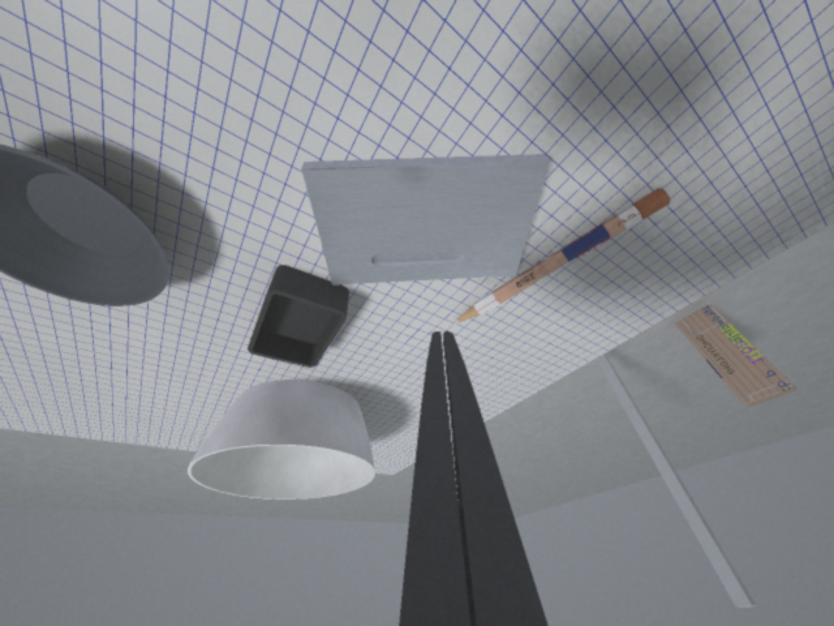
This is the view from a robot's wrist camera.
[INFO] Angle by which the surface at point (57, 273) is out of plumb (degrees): 41°
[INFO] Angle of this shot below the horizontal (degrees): 43°
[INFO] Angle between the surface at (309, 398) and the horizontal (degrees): 73°
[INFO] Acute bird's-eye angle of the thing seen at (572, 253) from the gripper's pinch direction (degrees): 42°
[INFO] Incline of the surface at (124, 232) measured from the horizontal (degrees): 0°
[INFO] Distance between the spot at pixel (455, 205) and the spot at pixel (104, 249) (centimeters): 19.2 centimetres
